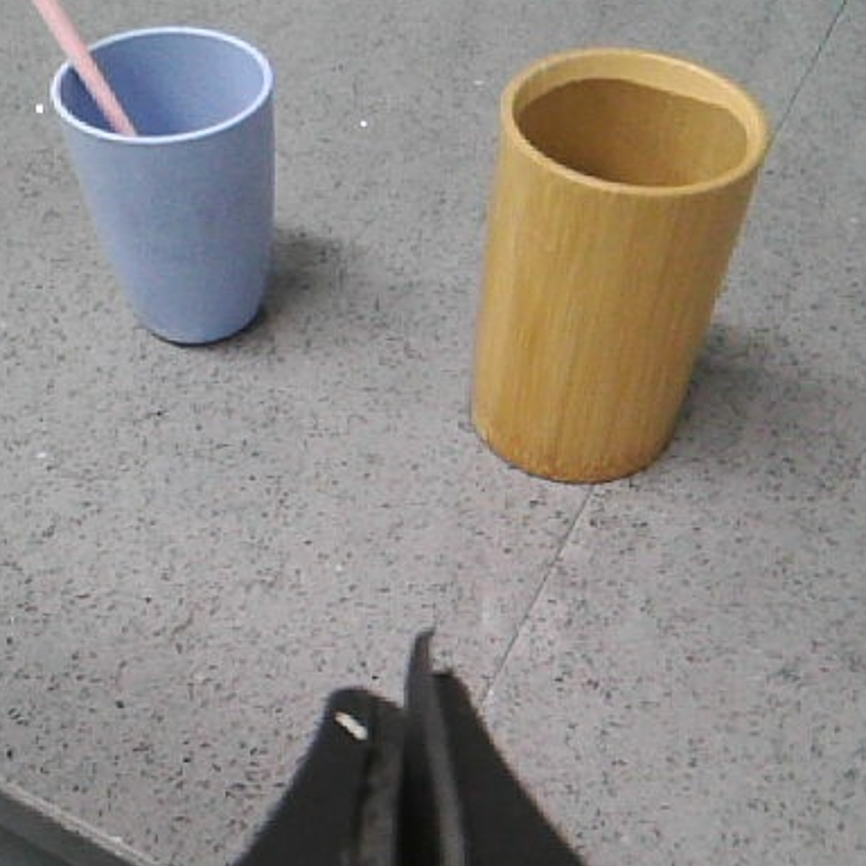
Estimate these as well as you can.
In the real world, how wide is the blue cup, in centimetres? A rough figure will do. Just about 7 cm.
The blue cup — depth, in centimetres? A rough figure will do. The camera is 39 cm from the blue cup.
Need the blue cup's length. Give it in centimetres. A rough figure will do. Probably 12 cm.
